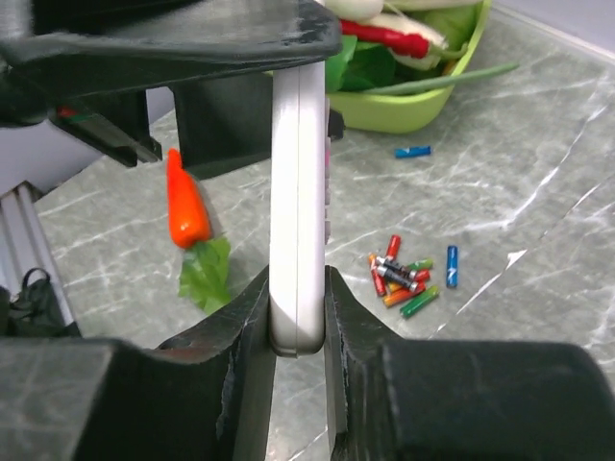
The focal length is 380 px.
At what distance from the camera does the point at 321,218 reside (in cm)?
11.6

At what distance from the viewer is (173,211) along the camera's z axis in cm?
44.9

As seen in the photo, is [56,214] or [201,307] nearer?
[201,307]

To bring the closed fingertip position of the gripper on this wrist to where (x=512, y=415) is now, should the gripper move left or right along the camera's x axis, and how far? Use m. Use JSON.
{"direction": "right", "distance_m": 0.021}

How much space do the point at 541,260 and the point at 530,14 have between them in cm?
39.3

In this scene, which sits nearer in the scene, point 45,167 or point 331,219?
point 331,219

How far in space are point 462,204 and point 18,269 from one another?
0.573 metres

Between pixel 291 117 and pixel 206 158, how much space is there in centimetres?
7.6

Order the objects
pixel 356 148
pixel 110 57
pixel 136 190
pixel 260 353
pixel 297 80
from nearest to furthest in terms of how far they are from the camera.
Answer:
pixel 260 353, pixel 110 57, pixel 297 80, pixel 356 148, pixel 136 190

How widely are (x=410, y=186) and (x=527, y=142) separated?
5.80 inches

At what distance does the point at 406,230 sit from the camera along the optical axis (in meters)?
0.418

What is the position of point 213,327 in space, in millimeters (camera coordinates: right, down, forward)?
(-23, 23, 86)

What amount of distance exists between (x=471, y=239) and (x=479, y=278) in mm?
43

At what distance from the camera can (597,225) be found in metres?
0.378

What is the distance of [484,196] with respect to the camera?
16.50 inches

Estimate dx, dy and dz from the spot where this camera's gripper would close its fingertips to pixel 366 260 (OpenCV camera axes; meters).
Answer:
(0.062, 0.016, 0.260)

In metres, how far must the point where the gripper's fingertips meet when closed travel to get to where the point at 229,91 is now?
0.098

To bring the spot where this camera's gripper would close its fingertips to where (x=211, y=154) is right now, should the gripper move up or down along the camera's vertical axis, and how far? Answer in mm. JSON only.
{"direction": "up", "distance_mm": 54}

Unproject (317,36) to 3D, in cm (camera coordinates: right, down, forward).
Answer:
(0.1, -5.4, 10.5)

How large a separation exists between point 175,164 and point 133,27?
0.423 m

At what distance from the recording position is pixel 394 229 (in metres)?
0.421

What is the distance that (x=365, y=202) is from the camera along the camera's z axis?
17.56 inches

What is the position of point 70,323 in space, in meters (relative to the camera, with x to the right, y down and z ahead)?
(-0.289, 0.112, 0.442)

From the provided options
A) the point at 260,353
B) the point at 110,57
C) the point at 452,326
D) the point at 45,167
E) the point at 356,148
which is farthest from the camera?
the point at 45,167

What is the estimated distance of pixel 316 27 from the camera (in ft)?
0.347

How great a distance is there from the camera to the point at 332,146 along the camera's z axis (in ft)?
1.629

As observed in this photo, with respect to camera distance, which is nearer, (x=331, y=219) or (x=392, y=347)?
(x=392, y=347)
